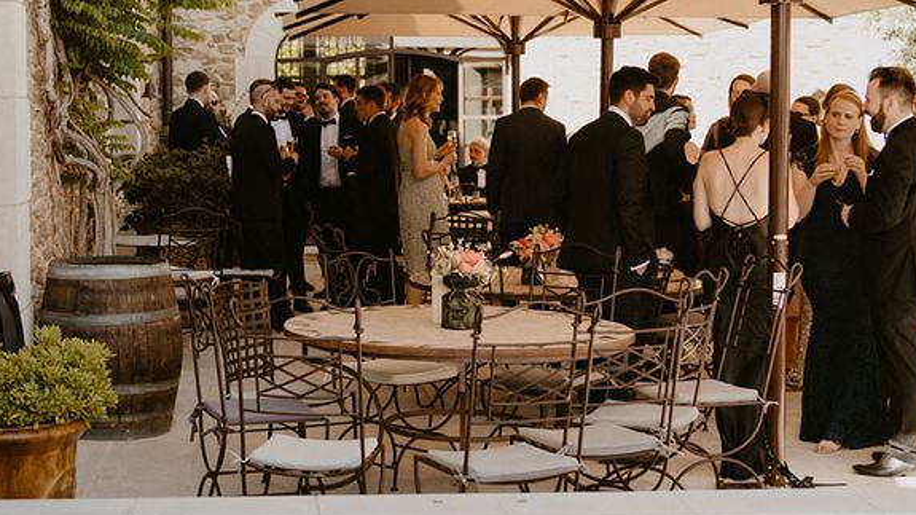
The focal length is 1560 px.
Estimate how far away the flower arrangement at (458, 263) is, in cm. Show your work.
Edges: (431, 266), (492, 266)
Physical size ≈ 22.0 cm
Size in the image = 492 - 431 = 61 px
Depth = focal length * physical size / size in the image = 1560 * 22.0 / 61 = 562.6 cm
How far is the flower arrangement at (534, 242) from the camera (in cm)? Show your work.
Edges: (512, 245), (561, 245)
Physical size ≈ 20.8 cm
Size in the image = 561 - 512 = 49 px
Depth = focal length * physical size / size in the image = 1560 * 20.8 / 49 = 662.2 cm
